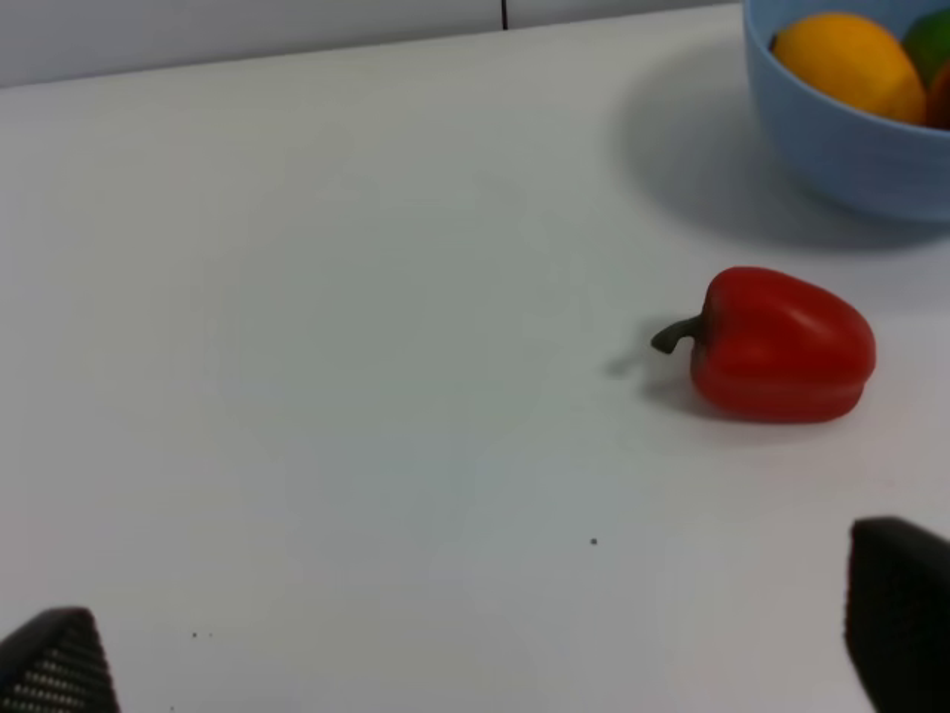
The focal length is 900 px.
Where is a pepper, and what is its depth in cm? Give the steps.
Position in the image: (783, 349)
Edges: (700, 313), (861, 393)
Size in pixels = √((861 − 700)² + (393 − 313)²) = 180 px
True size ≈ 8.4 cm
Depth = focal length × true size ÷ size in pixels = 900 × 8.4 ÷ 180 = 42.0 cm
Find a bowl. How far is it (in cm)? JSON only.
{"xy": [879, 167], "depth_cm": 46.3}
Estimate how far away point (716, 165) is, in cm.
58.6
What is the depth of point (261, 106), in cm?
65.6
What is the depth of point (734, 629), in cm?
38.8
